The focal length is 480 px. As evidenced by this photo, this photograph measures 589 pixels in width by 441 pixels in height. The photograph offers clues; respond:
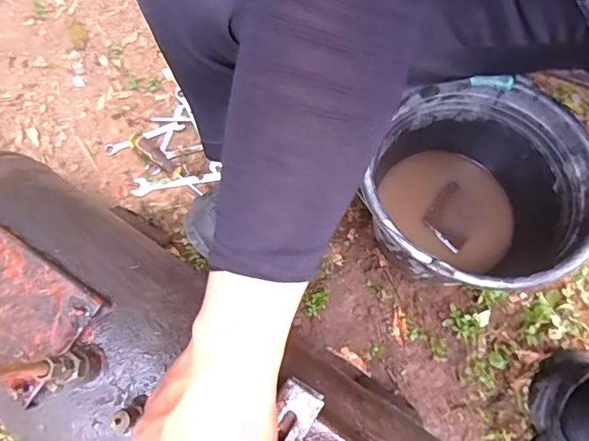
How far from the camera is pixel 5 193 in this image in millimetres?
475

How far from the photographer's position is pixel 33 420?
415 mm

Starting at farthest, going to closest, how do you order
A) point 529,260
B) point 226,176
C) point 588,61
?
point 529,260
point 588,61
point 226,176

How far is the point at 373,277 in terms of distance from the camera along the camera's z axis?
0.736 metres

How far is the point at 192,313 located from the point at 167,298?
0.092 ft

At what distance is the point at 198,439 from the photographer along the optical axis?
0.886 feet

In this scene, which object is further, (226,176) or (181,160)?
(181,160)

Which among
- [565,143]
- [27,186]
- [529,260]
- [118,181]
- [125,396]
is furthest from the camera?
[529,260]

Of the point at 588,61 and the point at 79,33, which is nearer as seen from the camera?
the point at 588,61

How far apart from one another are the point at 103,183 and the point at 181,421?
573 mm

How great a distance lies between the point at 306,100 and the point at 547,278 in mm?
403

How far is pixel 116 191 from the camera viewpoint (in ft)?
2.492

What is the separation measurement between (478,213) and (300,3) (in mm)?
538

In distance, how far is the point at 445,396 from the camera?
68.2 cm

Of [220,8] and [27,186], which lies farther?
[27,186]

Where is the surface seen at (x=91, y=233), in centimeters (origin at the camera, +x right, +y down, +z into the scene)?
(-20.9, 1.4, 48.3)

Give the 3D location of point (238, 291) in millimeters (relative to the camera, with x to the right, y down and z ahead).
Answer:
(-35, 44, 294)

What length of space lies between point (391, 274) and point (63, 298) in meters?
0.478

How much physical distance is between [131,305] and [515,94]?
0.510 metres

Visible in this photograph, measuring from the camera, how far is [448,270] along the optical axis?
0.515 m

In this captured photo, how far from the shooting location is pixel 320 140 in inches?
9.69

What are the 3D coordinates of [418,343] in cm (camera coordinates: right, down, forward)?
(18.0, 18.0, 70.2)

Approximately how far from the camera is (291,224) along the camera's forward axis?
0.256 m
